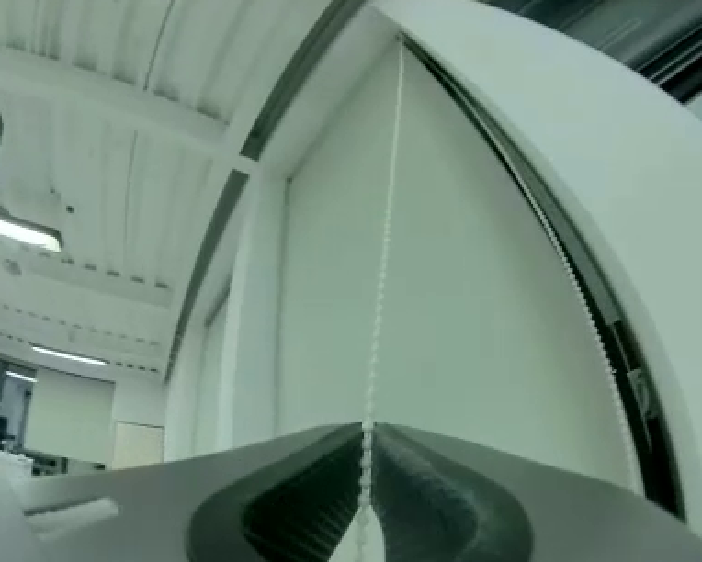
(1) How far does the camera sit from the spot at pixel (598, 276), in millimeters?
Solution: Roughly 192 millimeters
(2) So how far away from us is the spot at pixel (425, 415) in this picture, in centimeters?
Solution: Roughly 30.2 centimeters
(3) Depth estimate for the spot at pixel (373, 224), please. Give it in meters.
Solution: Roughly 0.528 meters
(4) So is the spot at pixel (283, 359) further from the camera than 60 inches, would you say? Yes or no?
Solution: No
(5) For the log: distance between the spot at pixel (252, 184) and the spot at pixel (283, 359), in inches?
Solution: Roughly 32.0 inches
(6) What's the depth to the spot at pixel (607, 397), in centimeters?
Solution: Roughly 15.8 centimeters
